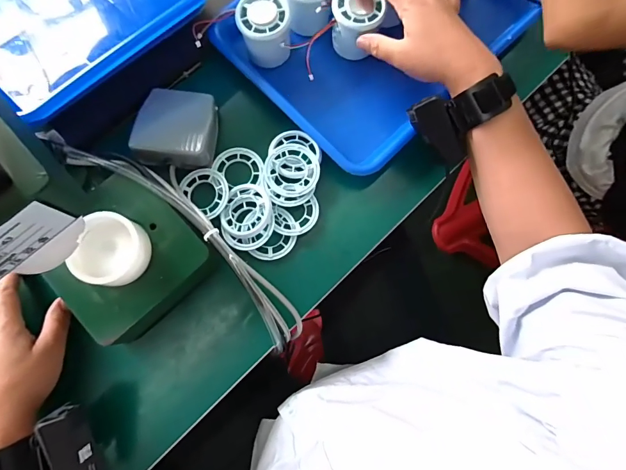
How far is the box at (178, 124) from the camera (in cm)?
40.3
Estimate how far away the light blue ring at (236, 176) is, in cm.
41.0
